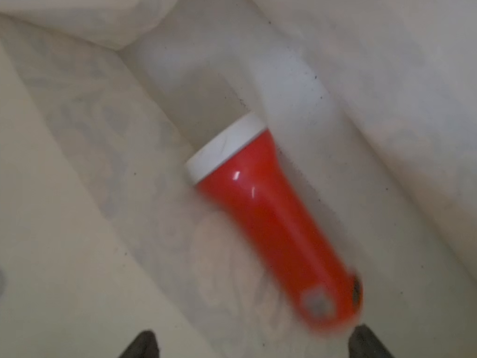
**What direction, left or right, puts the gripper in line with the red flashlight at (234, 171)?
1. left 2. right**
1. left

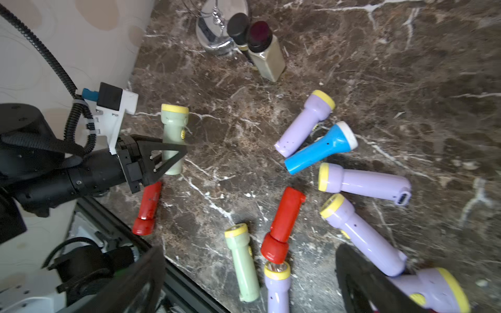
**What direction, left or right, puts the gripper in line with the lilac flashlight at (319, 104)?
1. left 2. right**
2. right

